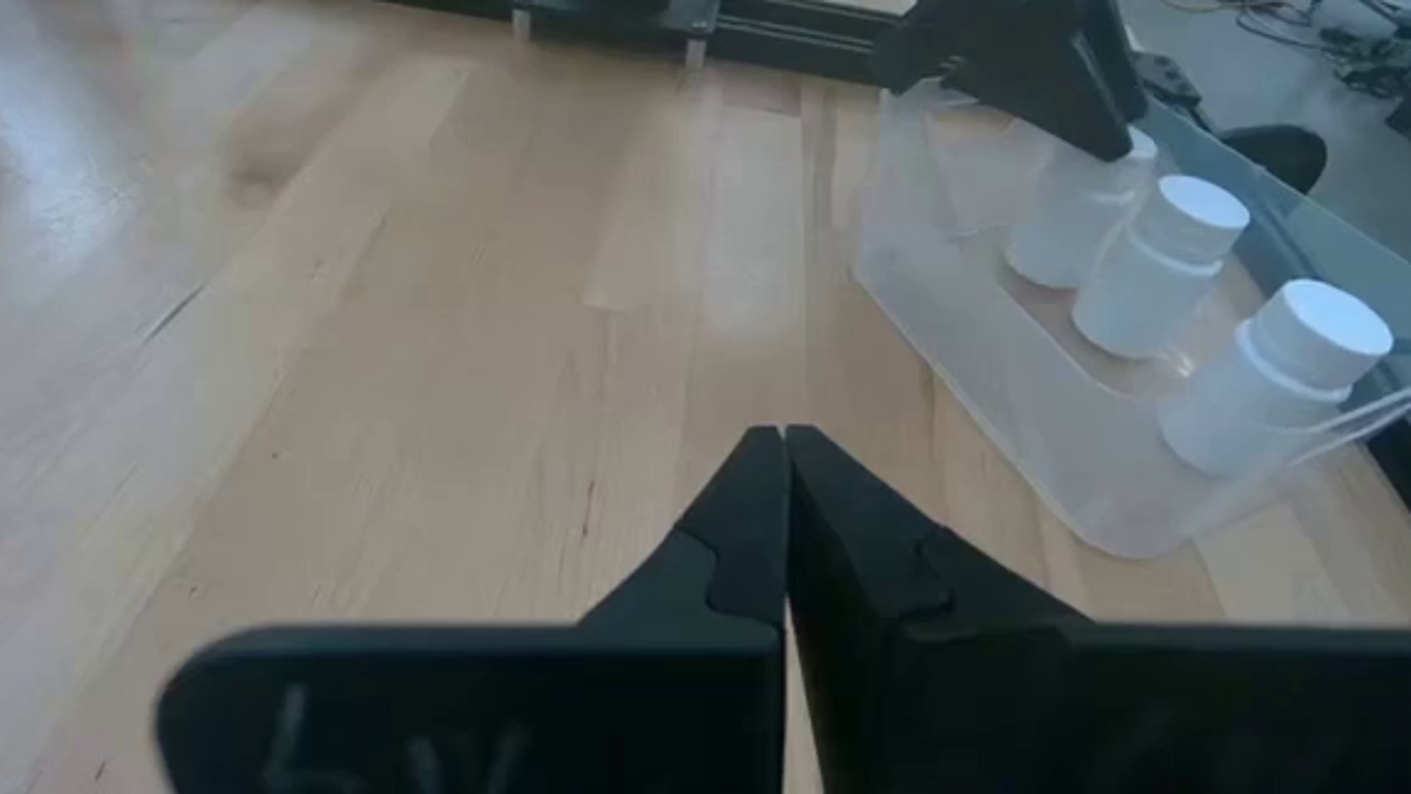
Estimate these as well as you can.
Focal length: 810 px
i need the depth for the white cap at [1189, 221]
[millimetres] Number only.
303
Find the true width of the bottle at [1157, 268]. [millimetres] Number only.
40
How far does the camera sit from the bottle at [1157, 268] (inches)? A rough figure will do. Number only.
12
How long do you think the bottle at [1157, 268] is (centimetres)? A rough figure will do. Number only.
8
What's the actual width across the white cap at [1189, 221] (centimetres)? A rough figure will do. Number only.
3
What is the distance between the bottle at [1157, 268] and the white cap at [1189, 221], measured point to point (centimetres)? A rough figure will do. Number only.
2
